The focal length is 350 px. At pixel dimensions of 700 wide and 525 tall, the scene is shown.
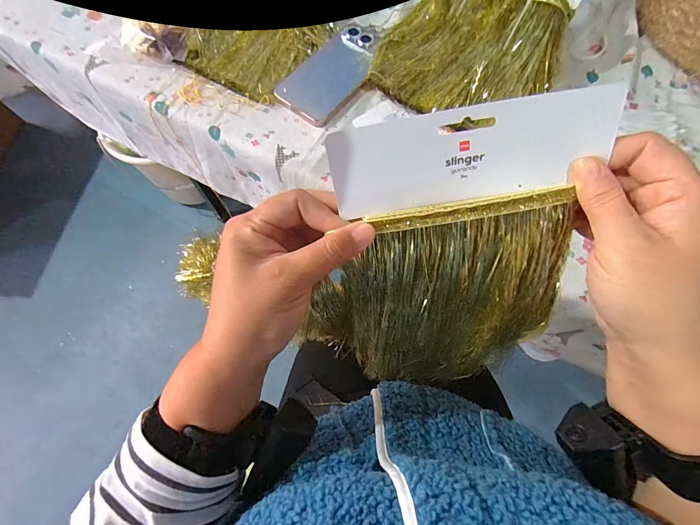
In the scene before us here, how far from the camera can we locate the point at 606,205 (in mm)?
193

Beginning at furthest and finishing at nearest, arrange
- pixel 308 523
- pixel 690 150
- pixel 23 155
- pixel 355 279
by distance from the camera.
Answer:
pixel 23 155 → pixel 690 150 → pixel 355 279 → pixel 308 523

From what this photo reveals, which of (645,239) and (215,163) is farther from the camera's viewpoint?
(215,163)

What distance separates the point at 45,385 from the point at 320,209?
4.110 ft

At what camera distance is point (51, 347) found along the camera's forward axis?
1036mm

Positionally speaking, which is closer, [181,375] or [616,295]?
[616,295]

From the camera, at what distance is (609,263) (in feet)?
0.61

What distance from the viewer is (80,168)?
160.3 centimetres

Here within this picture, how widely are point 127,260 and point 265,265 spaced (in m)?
1.19

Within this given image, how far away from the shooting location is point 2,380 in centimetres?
101.5

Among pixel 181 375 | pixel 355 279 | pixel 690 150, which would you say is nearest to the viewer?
pixel 181 375

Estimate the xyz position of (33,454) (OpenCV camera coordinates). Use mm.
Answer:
(-921, 561, 1007)

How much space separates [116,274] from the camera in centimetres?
114.2

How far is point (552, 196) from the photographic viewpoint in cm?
21.3

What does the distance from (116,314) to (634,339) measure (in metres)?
1.32

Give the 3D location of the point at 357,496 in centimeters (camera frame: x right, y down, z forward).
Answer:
(0.4, 12.5, 18.5)

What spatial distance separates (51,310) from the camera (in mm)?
1069

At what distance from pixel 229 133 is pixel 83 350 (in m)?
1.05

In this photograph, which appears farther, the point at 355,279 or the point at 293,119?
the point at 293,119

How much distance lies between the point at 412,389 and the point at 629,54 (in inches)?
19.85

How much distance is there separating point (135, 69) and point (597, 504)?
0.60 metres

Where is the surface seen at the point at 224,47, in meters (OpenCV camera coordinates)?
(-0.154, -0.263, 0.422)

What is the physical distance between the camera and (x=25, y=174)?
1.41 metres
